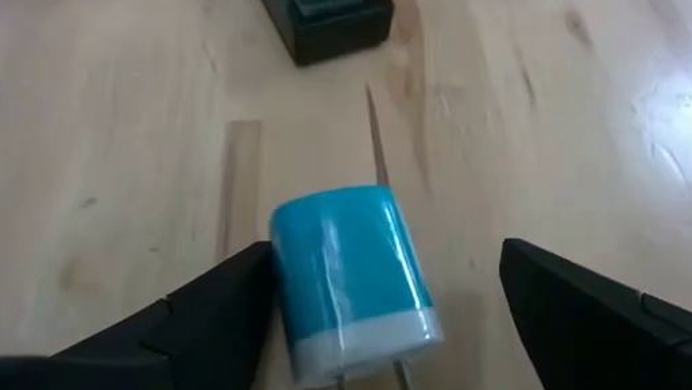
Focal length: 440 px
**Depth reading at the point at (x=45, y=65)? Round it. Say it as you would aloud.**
Fourteen centimetres

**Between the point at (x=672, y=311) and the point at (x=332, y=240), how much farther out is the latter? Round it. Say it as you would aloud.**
Two centimetres

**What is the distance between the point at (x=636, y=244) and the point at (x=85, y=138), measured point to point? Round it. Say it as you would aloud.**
Sixteen centimetres

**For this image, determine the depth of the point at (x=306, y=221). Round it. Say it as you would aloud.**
Nine centimetres

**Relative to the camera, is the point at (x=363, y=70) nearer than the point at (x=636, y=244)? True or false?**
False

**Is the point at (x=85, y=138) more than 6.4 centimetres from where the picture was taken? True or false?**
True

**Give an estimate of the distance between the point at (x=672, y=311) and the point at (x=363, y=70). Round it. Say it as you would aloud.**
Eleven centimetres

